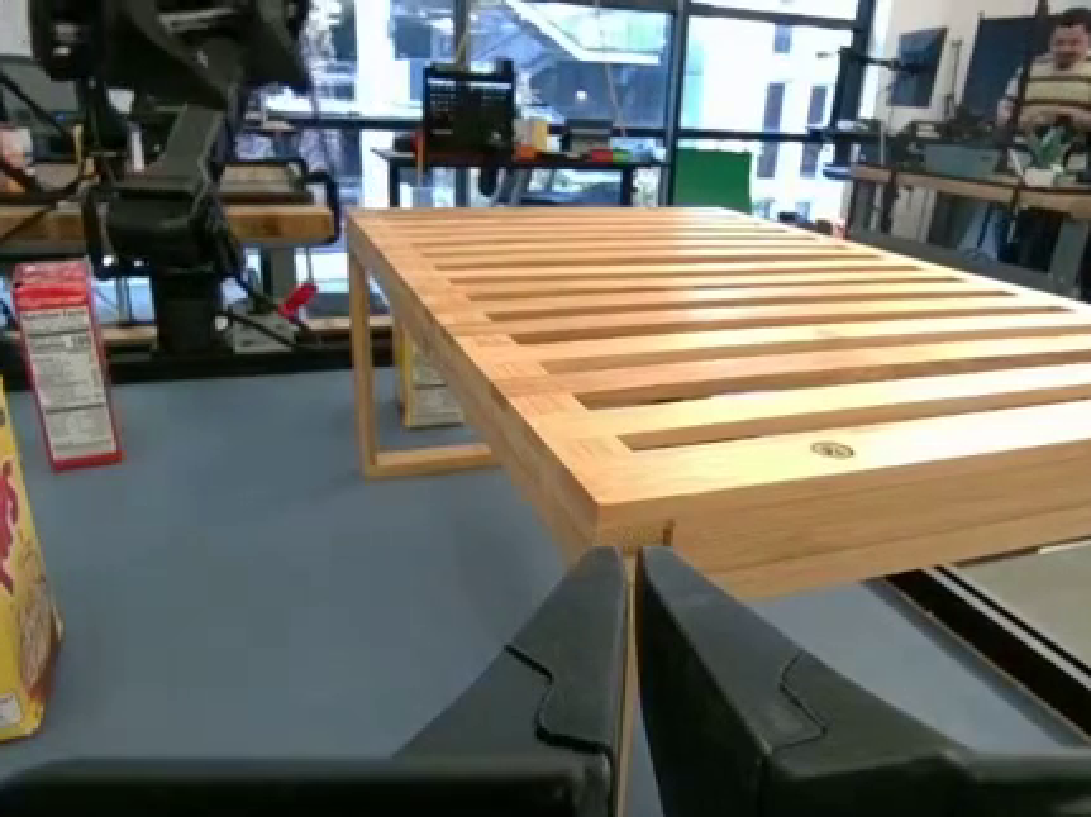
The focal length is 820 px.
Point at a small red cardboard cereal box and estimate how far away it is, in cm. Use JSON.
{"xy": [62, 342], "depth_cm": 50.8}
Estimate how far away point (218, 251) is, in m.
0.661
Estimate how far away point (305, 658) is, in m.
0.358
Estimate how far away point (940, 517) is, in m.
0.169
